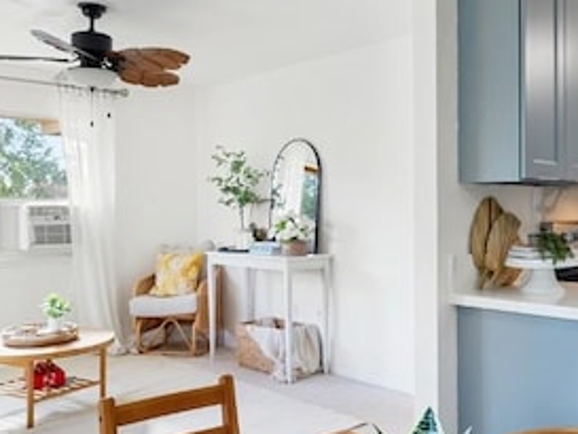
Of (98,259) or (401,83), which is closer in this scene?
(401,83)

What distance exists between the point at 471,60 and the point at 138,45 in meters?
2.82

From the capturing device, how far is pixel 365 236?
4797 millimetres

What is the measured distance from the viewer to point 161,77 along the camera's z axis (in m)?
3.95

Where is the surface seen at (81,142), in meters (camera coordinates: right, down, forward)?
(-1.76, -0.64, 5.76)

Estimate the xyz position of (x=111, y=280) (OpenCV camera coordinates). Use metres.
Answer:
(-1.54, 0.57, 5.86)

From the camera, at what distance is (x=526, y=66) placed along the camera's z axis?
8.19 ft

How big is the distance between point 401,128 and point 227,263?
1908 millimetres

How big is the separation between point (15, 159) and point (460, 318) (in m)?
4.32

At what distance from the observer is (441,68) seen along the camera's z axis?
2.65 meters

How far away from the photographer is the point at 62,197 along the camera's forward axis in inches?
232

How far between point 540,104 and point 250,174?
11.3ft

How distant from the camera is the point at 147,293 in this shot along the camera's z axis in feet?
19.8

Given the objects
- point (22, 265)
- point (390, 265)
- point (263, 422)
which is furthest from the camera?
point (22, 265)

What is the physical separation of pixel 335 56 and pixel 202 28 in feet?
3.70

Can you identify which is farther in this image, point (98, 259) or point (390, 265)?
point (98, 259)

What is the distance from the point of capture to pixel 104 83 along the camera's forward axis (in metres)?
3.76

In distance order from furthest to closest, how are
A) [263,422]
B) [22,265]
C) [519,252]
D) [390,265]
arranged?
1. [22,265]
2. [390,265]
3. [263,422]
4. [519,252]

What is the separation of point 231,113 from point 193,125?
592 millimetres

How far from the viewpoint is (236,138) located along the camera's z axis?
19.9 ft

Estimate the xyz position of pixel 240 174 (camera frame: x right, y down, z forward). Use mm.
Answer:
(-403, -375, 5747)

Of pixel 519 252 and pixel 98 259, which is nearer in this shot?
pixel 519 252

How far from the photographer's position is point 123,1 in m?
3.77
